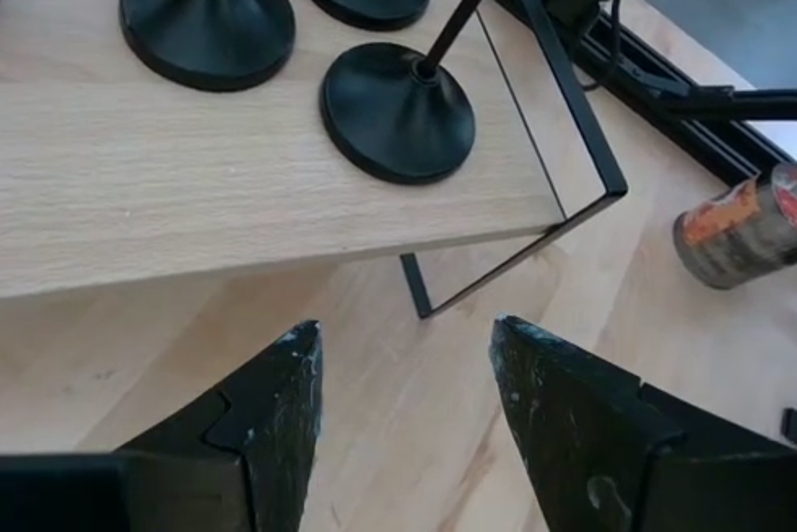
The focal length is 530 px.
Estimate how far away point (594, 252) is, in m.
0.43
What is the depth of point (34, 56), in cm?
18.8
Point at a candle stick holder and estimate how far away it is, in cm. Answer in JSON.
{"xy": [209, 28], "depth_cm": 20.0}
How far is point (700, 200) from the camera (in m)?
0.50
